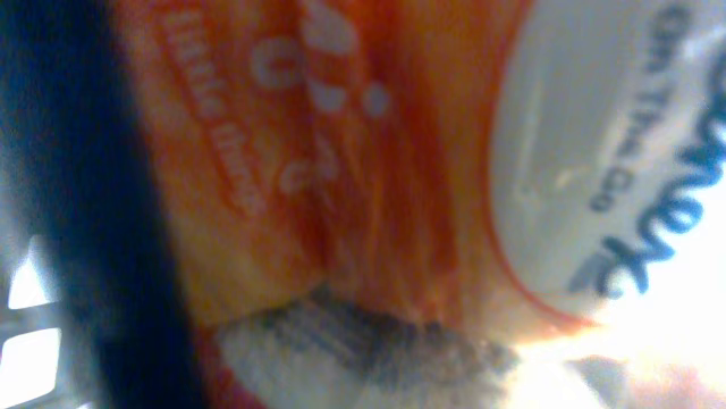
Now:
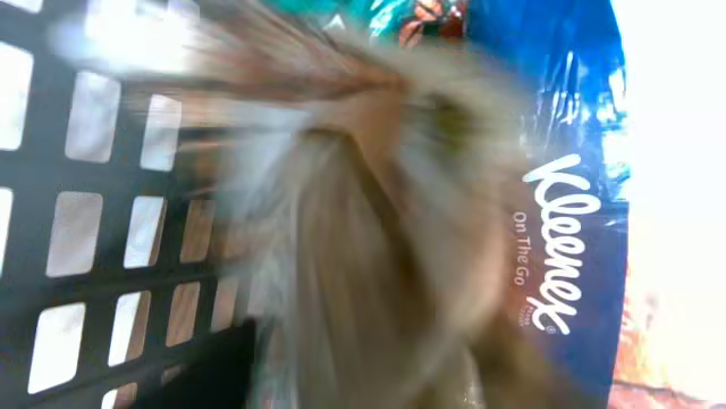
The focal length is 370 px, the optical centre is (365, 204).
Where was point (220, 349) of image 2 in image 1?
on the gripper
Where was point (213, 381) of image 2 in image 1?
on the gripper
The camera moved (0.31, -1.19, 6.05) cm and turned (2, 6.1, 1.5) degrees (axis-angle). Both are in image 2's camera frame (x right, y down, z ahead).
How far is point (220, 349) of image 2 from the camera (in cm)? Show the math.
Match in image 1: it moves with the camera, so can't triangulate
Estimated depth ≈ 7.5 cm
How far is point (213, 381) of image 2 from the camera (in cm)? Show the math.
Match in image 1: it moves with the camera, so can't triangulate
Estimated depth ≈ 7.2 cm
